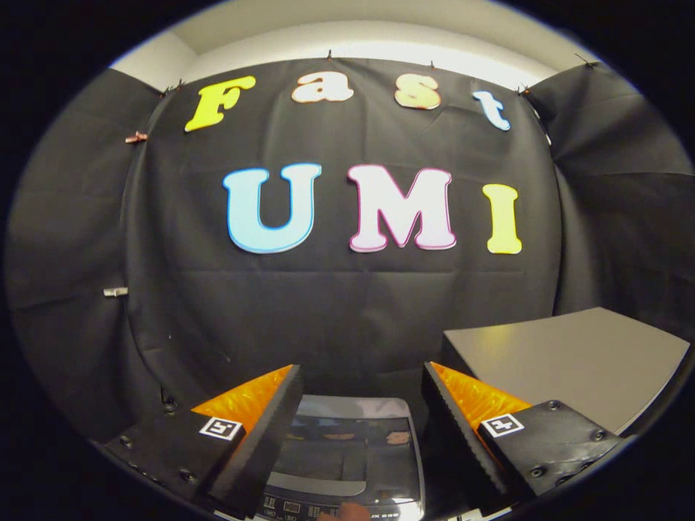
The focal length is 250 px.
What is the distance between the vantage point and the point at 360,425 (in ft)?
1.17

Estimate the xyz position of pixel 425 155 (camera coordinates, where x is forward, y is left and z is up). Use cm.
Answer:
(76.3, -26.9, 43.1)

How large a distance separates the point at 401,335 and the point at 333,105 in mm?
976

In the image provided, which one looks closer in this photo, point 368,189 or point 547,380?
point 547,380

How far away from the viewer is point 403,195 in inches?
29.99

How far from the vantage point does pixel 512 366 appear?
20.9 cm

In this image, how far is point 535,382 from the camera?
162 mm

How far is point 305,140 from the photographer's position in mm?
737

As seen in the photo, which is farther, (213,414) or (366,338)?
(366,338)

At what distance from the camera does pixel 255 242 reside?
2.402 ft

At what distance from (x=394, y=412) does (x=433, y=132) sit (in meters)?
0.99

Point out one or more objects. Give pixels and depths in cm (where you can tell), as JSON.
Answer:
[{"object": "cloth wall", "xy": [357, 292], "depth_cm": 75.7}, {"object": "washer lid", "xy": [347, 449]}]

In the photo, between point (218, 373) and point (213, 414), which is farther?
point (218, 373)

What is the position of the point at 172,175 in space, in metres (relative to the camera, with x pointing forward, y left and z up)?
(0.705, 0.673, 0.380)

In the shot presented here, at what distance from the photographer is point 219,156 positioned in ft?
2.36

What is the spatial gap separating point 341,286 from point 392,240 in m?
0.23

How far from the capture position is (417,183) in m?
0.76

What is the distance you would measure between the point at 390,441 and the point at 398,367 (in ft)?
1.50
